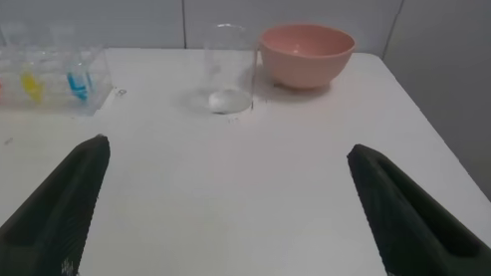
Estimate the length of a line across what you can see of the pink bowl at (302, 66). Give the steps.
Actual span ≈ 12.6 cm
Edges: (262, 56), (350, 56)
Span in pixels = 350 − 262 = 88 px
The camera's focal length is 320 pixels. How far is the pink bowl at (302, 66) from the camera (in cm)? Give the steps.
Depth = focal length × actual span / span in pixels = 320 × 12.6 / 88 = 45.8 cm
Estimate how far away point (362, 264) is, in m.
0.292
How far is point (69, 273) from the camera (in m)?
0.086
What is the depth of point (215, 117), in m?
0.478
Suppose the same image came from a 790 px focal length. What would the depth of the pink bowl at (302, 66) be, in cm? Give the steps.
Depth = focal length × actual span / span in pixels = 790 × 12.6 / 88 = 113.1 cm
